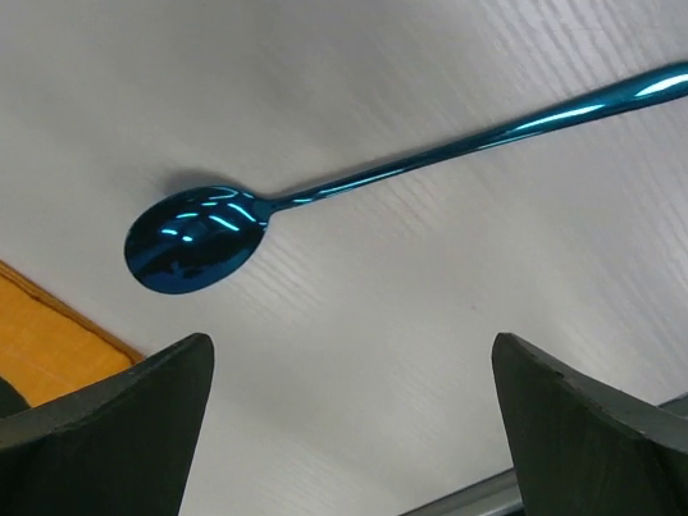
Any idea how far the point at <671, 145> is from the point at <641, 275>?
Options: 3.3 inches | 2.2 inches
2.2 inches
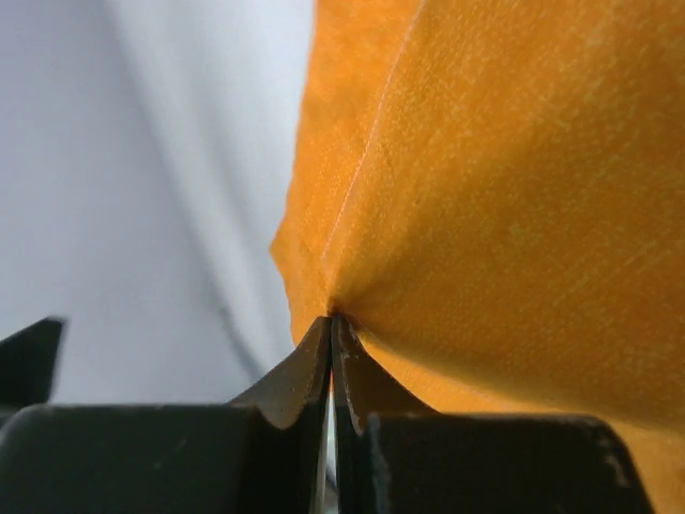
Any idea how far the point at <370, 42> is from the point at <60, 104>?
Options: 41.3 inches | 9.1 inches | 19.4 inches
19.4 inches
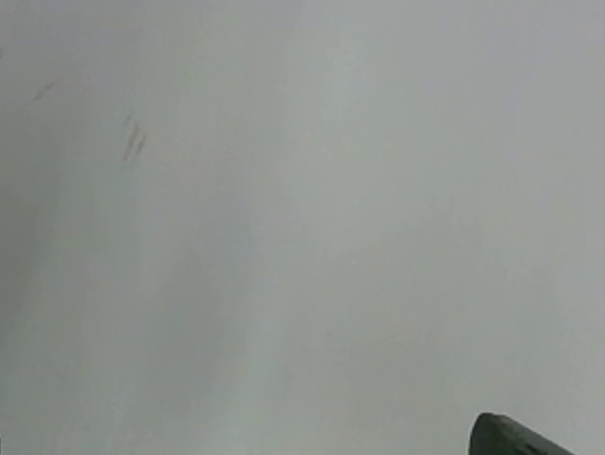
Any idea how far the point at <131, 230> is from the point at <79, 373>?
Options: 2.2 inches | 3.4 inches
2.2 inches
